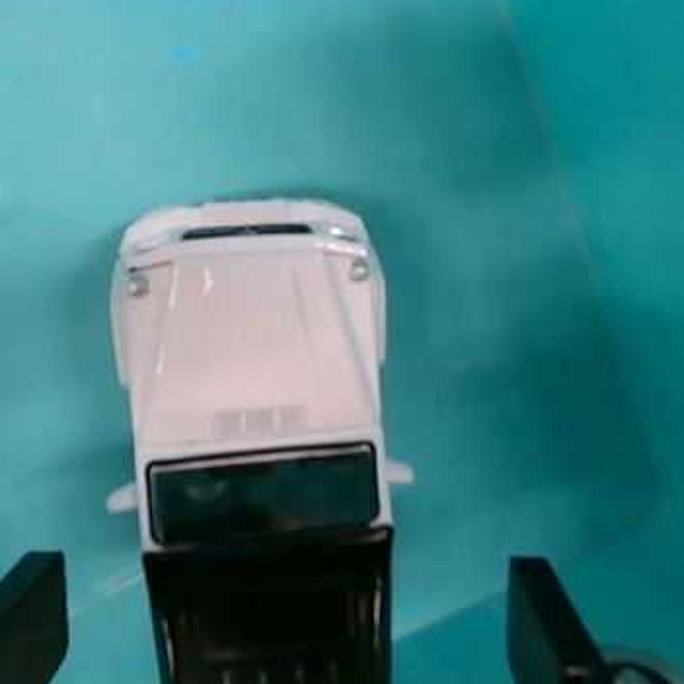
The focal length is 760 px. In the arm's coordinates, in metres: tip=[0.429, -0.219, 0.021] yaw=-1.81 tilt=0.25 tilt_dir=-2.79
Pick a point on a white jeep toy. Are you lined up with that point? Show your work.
White jeep toy: at (254, 396)
Where the gripper would land: (294, 573)
Gap right in the picture ≈ -0.007 m
Gap up in the picture ≈ 0.048 m
Picture right, in the arm's axes = (cos(yaw), sin(yaw)) = (cos(-1.81), sin(-1.81)) = (-0.237, -0.972)
Picture up, in the arm's axes = (-sin(yaw), cos(yaw)) = (0.972, -0.237)
Move = gap right × picture right + gap up × picture up = -0.007 × (-0.237, -0.972) + 0.048 × (0.972, -0.237) = (0.048, -0.005) m
Goal = tip + move = (0.429, -0.219) + (0.048, -0.005) = (0.477, -0.224) m
Distance to move = √(0.048² + (-0.005)²) = 0.048 m
Lined up (within 0.02 m)? 0.048 ≥ 0.02, so no
